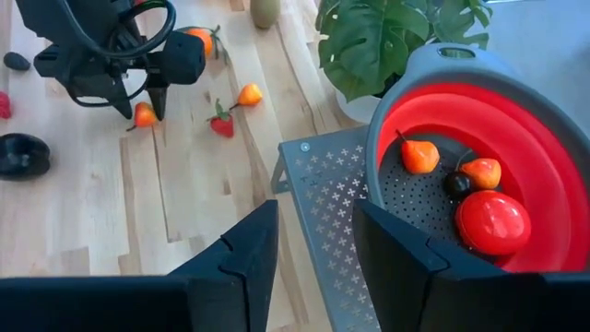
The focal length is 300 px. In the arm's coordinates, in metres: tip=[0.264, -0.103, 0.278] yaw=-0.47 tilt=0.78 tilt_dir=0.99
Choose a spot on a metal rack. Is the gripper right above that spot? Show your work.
Metal rack: at (323, 194)
Where the gripper would land: (276, 273)
Offset right in the image ≈ 0.033 m
Offset up in the image ≈ 0.061 m
Image right, in the arm's axes = (cos(yaw), sin(yaw)) = (cos(-0.47), sin(-0.47)) = (0.892, -0.453)
Image up, in the arm's axes = (-sin(yaw), cos(yaw)) = (0.453, 0.892)
Move = offset right × image right + offset up × image up = 0.033 × (0.892, -0.453) + 0.061 × (0.453, 0.892) = (0.057, 0.039) m
New position = tip + move = (0.264, -0.103) + (0.057, 0.039) = (0.321, -0.064) m
Distance to move = √(0.057² + 0.039²) = 0.069 m
Lined up (within 0.02 m)? 0.069 ≥ 0.02, so no
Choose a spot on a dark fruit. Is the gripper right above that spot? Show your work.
Dark fruit: at (456, 183)
Where the gripper would land: (276, 273)
Offset right in the image ≈ 0.157 m
Offset up in the image ≈ 0.069 m
Image right, in the arm's axes = (cos(yaw), sin(yaw)) = (cos(-0.47), sin(-0.47)) = (0.892, -0.453)
Image up, in the arm's axes = (-sin(yaw), cos(yaw)) = (0.453, 0.892)
Move = offset right × image right + offset up × image up = 0.157 × (0.892, -0.453) + 0.069 × (0.453, 0.892) = (0.171, -0.010) m
New position = tip + move = (0.264, -0.103) + (0.171, -0.010) = (0.435, -0.113) m
Distance to move = √(0.171² + (-0.010)²) = 0.171 m
Lined up (within 0.02 m)? 0.171 ≥ 0.02, so no
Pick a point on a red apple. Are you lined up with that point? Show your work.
Red apple: at (493, 221)
Where the gripper would land: (276, 273)
Offset right in the image ≈ 0.167 m
Offset up in the image ≈ 0.030 m
Image right, in the arm's axes = (cos(yaw), sin(yaw)) = (cos(-0.47), sin(-0.47)) = (0.892, -0.453)
Image up, in the arm's axes = (-sin(yaw), cos(yaw)) = (0.453, 0.892)
Move = offset right × image right + offset up × image up = 0.167 × (0.892, -0.453) + 0.030 × (0.453, 0.892) = (0.163, -0.049) m
New position = tip + move = (0.264, -0.103) + (0.163, -0.049) = (0.427, -0.152) m
Distance to move = √(0.163² + (-0.049)²) = 0.170 m
Lined up (within 0.02 m)? 0.170 ≥ 0.02, so no
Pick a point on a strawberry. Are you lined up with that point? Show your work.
Strawberry: at (221, 124)
Where the gripper would land: (276, 273)
Offset right in the image ≈ -0.082 m
Offset up in the image ≈ 0.190 m
Image right, in the arm's axes = (cos(yaw), sin(yaw)) = (cos(-0.47), sin(-0.47)) = (0.892, -0.453)
Image up, in the arm's axes = (-sin(yaw), cos(yaw)) = (0.453, 0.892)
Move = offset right × image right + offset up × image up = -0.082 × (0.892, -0.453) + 0.190 × (0.453, 0.892) = (0.013, 0.207) m
New position = tip + move = (0.264, -0.103) + (0.013, 0.207) = (0.277, 0.104) m
Distance to move = √(0.013² + 0.207²) = 0.207 m
Lined up (within 0.02 m)? 0.207 ≥ 0.02, so no
